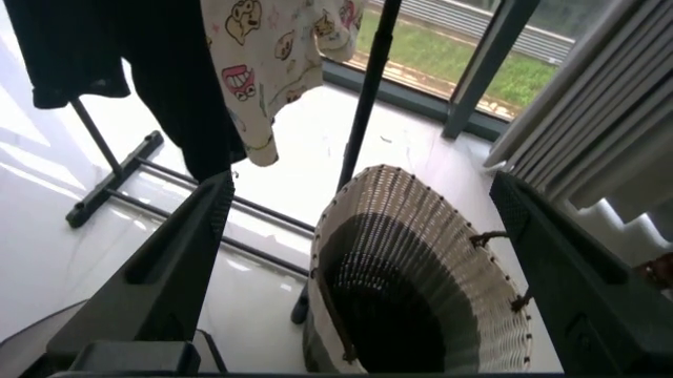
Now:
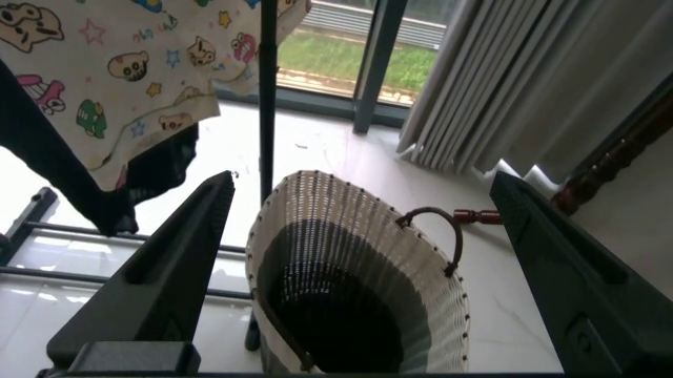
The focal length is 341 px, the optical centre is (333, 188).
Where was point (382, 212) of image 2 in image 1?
[457, 225]
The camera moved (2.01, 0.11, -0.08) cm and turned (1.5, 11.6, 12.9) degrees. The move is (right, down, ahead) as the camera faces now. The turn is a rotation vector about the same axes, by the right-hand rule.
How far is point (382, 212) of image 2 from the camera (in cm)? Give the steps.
Match in image 1: (457, 225)
Lens distortion: small
With the camera's turn undone = (457, 225) rotated by (-1.5, -11.6, -12.9) degrees = (390, 212)
Parallax in x = 390 - 382 = 8 px, too small to triangulate
Estimated depth ≈ 80.6 cm
